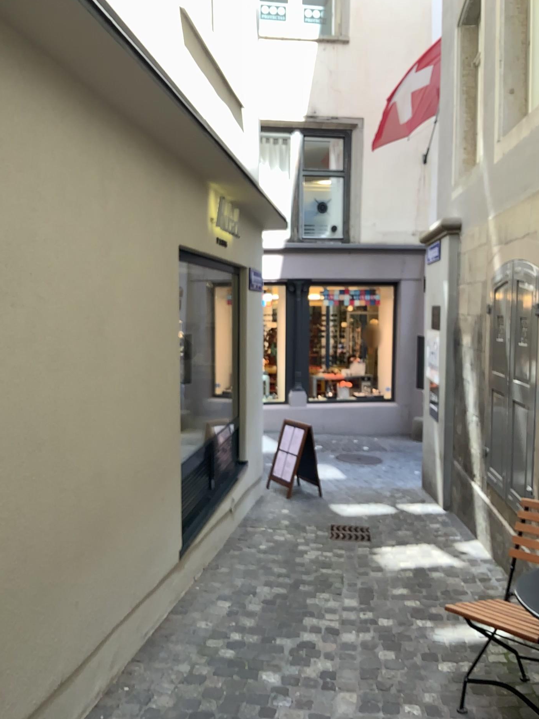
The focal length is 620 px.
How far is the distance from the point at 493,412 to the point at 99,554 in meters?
3.23

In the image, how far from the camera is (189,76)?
13.2ft

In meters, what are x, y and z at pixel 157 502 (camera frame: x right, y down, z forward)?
(-0.63, 0.80, 3.50)

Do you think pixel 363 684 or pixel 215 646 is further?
pixel 215 646

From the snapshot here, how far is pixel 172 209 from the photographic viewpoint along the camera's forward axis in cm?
362

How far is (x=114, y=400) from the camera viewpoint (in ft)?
9.33

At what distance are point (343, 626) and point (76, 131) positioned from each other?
2936 millimetres

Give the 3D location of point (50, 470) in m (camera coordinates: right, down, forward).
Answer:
(-0.79, 0.40, 2.26)

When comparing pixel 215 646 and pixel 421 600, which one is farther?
pixel 421 600

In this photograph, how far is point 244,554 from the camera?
480 cm

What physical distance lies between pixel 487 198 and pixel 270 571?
3.25 metres

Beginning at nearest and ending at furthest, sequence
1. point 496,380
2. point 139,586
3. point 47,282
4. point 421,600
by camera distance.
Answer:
point 47,282 → point 139,586 → point 421,600 → point 496,380

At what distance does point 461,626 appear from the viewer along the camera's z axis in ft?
11.5

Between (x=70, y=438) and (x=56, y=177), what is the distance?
3.19 feet

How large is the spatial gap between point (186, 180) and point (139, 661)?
2734 millimetres

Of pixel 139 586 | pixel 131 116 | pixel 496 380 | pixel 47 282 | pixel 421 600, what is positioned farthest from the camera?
pixel 496 380

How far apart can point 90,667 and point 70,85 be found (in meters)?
2.34

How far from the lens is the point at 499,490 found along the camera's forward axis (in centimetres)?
462

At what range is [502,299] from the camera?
4.60 meters

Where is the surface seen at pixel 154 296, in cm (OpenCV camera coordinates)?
(-61, -33, 332)

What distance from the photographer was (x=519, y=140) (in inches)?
166

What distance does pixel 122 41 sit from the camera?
6.67 feet
